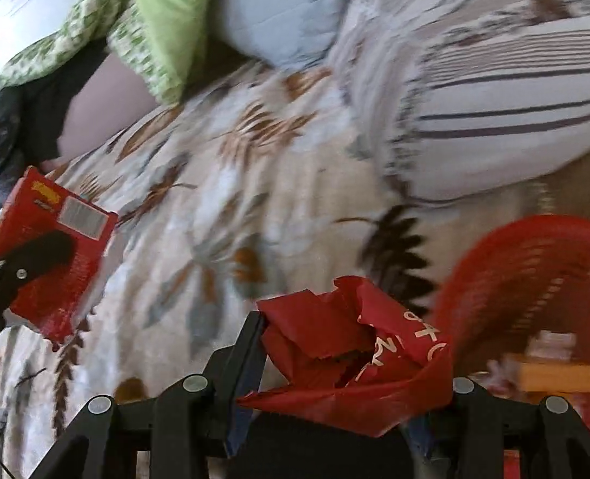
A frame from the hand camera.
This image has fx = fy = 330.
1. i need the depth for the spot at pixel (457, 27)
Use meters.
Approximately 0.18 m.
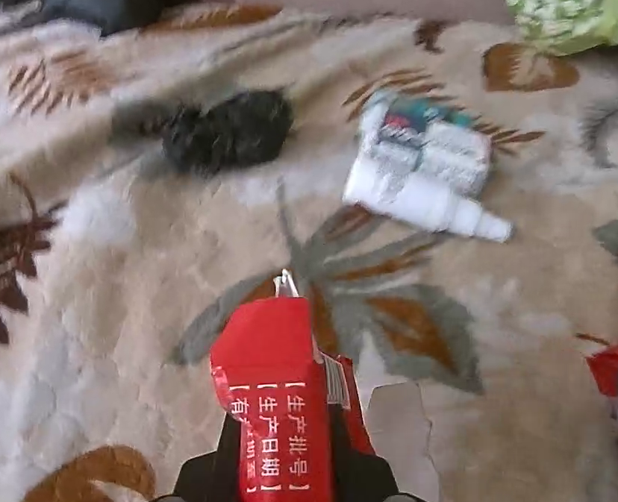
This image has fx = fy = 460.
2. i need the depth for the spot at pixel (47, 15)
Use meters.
Approximately 0.43 m.
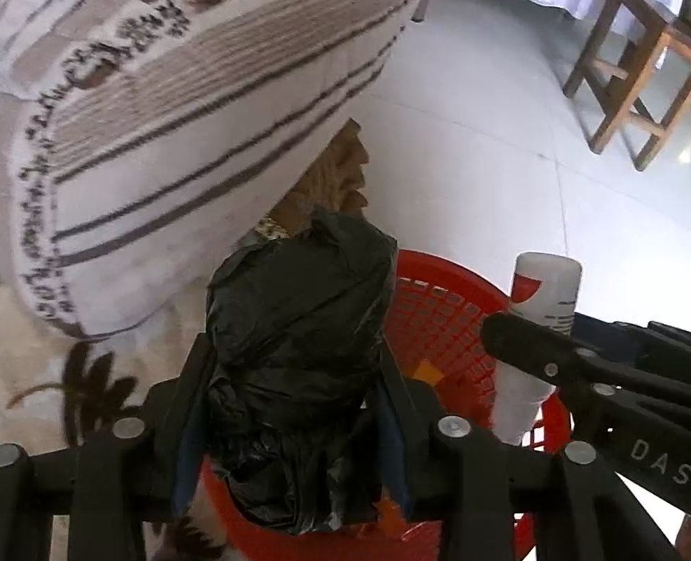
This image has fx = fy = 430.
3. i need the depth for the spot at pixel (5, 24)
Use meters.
Approximately 0.16 m.
